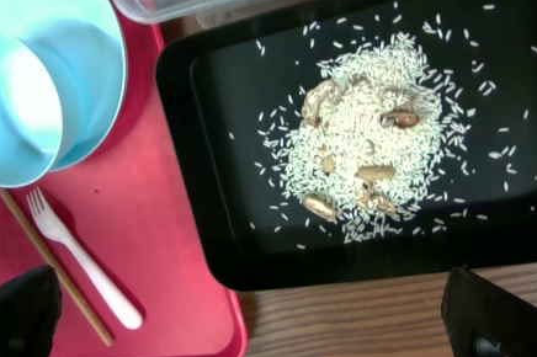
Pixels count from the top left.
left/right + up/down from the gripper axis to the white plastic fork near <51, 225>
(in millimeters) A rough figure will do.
Shift 181 mm left and 147 mm down.
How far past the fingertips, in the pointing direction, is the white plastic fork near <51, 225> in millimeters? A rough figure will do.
218 mm or so.
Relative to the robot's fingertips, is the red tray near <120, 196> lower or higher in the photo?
The red tray near <120, 196> is higher in the photo.
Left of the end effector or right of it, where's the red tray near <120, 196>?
The red tray near <120, 196>? left.
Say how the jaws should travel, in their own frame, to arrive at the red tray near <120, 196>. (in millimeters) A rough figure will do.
Shift 115 mm left, 117 mm down and 220 mm forward.
